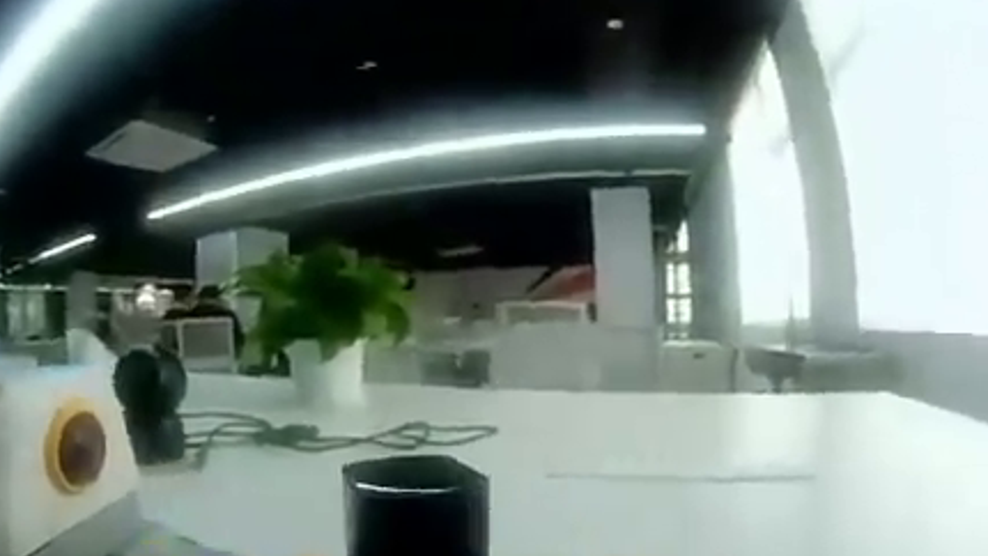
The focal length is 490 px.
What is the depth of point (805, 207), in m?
2.08
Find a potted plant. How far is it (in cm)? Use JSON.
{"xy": [325, 299], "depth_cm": 83.4}
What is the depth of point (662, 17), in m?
2.23
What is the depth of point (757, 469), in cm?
40.7
